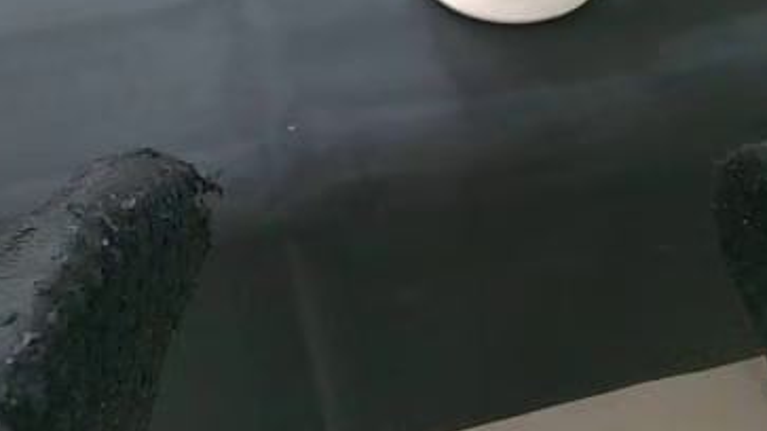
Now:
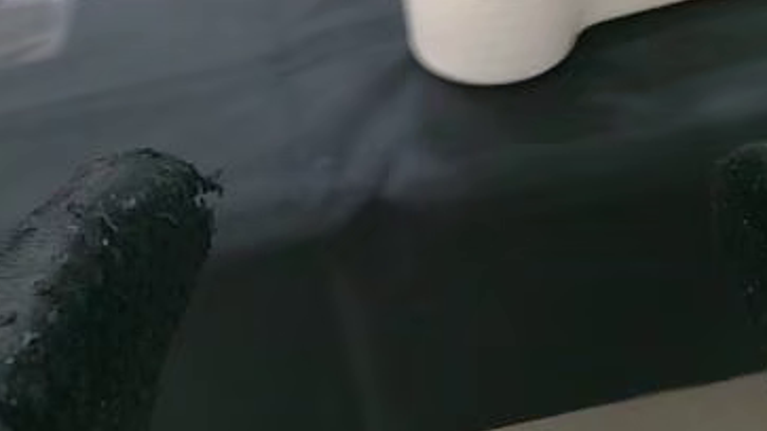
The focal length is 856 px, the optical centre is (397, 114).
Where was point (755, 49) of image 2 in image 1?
out of view
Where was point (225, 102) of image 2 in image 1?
[172, 47]
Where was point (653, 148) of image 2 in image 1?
[697, 113]
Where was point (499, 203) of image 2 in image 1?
[517, 178]
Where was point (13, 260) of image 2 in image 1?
on the gripper
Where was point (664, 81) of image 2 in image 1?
[701, 30]
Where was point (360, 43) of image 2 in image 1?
out of view
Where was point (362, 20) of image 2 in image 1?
out of view
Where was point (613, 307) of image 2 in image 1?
[634, 291]
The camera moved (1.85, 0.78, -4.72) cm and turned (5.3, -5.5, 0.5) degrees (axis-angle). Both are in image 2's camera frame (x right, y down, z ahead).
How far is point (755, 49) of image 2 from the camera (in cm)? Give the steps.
Same point in image 1: out of view, so can't triangulate
Estimated depth: about 27.2 cm
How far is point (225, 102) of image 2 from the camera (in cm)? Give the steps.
Same point in image 1: (172, 47)
Lens distortion: small
With the camera's turn undone = (172, 47) rotated by (-5.3, 5.5, -0.5) degrees = (258, 128)
Disparity in x = 258 - 225 = 33 px
Pixels from centre = 258 - 397 = -139 px
Depth = (focal length * move right - pixels from centre * move ahead) / disparity = (856 * 1.85 - (-139) * (-4.72)) / 33 = (1583.6 - 656.08) / 33 = 927.52 / 33 = 28.1 cm
